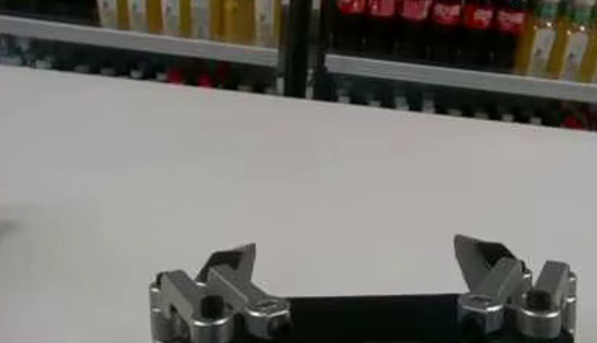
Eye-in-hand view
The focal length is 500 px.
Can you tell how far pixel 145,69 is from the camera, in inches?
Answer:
53.6 in
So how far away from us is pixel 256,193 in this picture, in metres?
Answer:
0.432 m
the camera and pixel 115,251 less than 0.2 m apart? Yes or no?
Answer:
no
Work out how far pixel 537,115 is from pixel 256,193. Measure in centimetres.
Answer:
106.5 cm
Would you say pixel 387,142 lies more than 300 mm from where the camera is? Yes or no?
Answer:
yes
